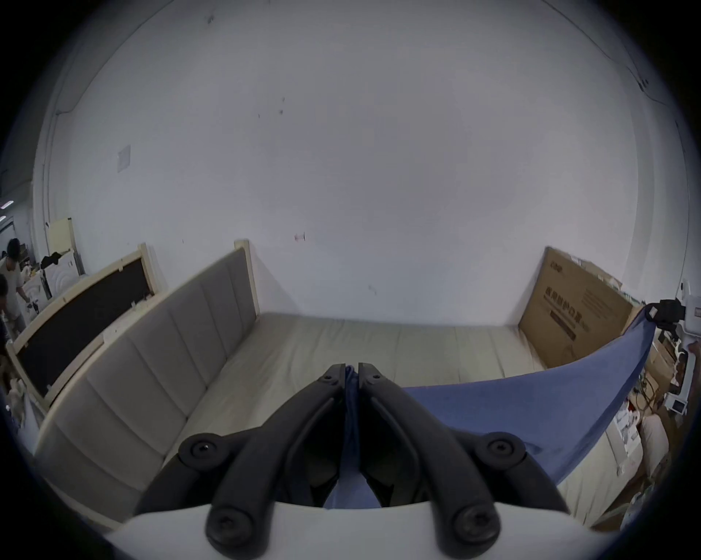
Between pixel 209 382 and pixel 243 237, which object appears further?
pixel 243 237

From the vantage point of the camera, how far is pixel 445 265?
0.864 meters

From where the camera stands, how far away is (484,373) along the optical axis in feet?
2.232

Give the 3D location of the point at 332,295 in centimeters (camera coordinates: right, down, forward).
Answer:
(-8.5, 7.0, 96.9)

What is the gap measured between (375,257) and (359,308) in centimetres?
27.0

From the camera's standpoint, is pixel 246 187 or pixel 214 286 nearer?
pixel 214 286

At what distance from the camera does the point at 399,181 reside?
0.733 metres

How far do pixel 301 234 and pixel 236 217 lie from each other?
0.333 meters

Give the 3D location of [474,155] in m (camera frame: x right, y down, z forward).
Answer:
(0.498, -0.507, 0.645)

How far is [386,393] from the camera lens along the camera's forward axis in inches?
3.10

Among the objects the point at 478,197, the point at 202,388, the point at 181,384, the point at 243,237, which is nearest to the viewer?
the point at 181,384

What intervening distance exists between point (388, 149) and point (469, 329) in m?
0.929

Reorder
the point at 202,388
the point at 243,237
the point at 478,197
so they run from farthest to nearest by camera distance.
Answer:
the point at 243,237 > the point at 478,197 > the point at 202,388

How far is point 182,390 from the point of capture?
1.445 feet

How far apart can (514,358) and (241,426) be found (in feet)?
3.706

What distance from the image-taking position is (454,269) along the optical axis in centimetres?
87.0

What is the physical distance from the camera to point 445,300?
37.01 inches

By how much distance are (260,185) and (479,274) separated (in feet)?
3.500

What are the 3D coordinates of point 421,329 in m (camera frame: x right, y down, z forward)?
(0.342, 0.235, 0.953)

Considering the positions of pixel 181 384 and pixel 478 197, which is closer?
pixel 181 384

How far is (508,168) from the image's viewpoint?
25.17 inches

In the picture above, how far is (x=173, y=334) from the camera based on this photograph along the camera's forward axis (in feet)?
1.441

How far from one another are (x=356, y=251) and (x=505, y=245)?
0.708 metres
